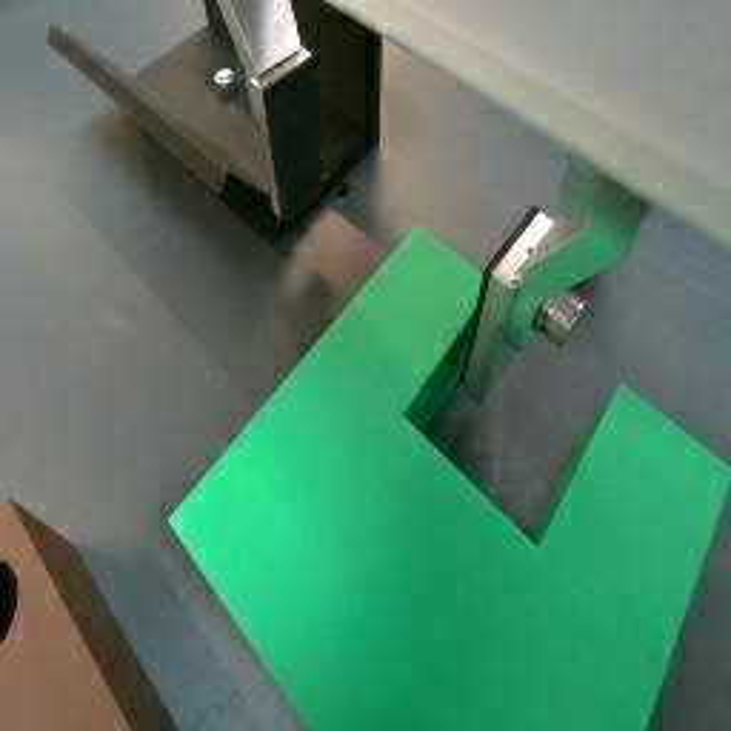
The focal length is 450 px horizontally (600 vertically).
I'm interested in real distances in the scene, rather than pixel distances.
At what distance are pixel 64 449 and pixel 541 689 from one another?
15.2 cm

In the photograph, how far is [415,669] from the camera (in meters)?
0.093

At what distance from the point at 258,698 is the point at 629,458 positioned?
0.351ft

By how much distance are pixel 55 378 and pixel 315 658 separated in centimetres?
12.9

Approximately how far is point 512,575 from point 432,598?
0.74 inches

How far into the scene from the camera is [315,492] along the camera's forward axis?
110mm

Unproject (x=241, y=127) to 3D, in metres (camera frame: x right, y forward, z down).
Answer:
(-0.055, 0.208, -0.084)

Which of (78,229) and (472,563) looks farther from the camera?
(78,229)

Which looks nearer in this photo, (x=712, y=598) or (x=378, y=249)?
(x=712, y=598)

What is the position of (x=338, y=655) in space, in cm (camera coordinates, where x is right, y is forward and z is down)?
(-0.4, 9.4, 4.6)

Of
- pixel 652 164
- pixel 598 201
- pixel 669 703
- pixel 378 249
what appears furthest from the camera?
pixel 378 249

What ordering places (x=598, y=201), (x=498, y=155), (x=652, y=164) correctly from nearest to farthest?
(x=652, y=164) < (x=598, y=201) < (x=498, y=155)

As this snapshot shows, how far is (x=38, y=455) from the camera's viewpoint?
148mm

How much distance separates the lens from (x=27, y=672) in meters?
0.094

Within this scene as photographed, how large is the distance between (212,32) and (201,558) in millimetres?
225

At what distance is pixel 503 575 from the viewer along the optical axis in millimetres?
100

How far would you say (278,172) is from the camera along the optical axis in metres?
0.151

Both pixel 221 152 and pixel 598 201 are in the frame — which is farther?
pixel 221 152

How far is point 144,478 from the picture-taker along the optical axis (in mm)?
144

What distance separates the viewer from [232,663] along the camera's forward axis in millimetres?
121

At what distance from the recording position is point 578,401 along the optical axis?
152 mm

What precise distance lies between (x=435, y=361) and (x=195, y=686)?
0.305 feet

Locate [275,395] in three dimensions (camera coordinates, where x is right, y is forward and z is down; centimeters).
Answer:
(-2.2, 12.1, 0.6)
